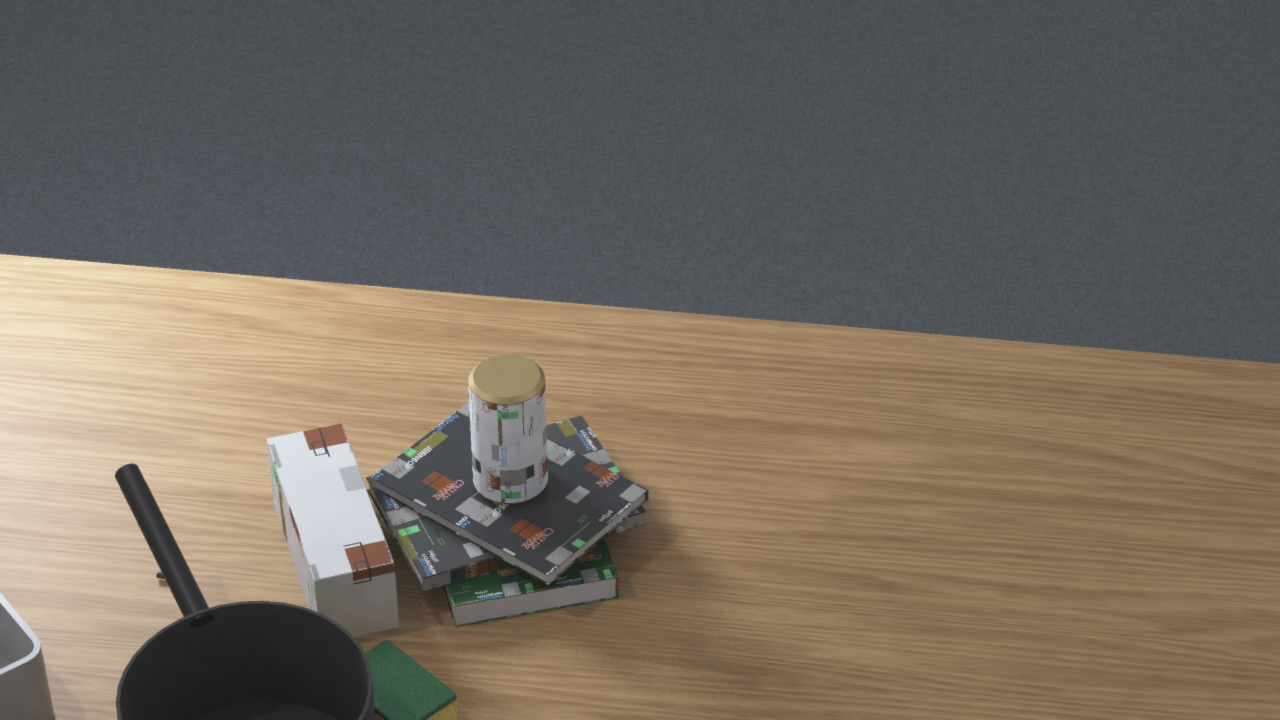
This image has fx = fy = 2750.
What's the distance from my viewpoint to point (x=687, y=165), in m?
4.48 metres
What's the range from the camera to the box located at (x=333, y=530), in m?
2.35 metres
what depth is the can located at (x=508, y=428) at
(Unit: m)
2.35 metres
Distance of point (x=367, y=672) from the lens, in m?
2.17 metres
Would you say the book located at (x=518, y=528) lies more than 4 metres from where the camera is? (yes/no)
no
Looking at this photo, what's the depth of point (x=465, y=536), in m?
2.40 metres
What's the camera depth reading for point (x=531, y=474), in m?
2.39 metres
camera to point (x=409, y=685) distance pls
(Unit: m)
2.26 metres
